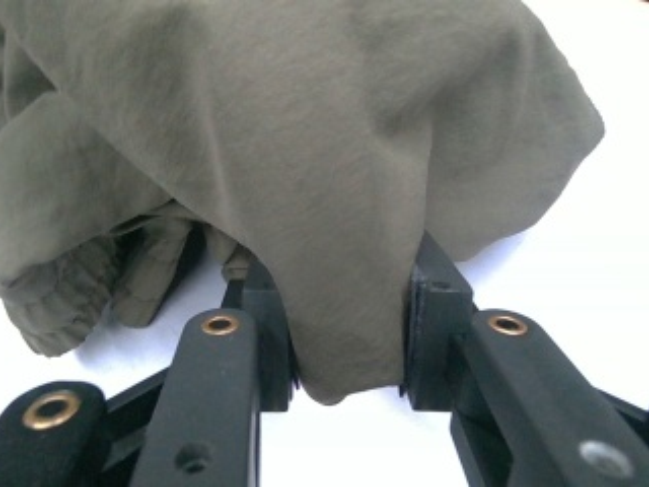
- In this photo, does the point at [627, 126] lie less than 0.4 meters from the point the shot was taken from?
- yes
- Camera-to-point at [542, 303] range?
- It's roughly 0.166 meters from the lens.
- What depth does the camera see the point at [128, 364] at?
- I'd say 0.151 meters.
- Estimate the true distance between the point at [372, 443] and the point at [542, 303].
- Best guess: 0.082 meters.
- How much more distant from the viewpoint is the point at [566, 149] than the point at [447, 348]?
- It's 0.051 meters farther away.
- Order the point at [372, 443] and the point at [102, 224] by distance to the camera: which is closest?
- The point at [102, 224] is nearer the lens.
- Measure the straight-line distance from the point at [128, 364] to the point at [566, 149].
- Roughly 0.157 meters in a straight line.
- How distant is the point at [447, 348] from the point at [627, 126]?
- Somewhere around 0.218 meters.
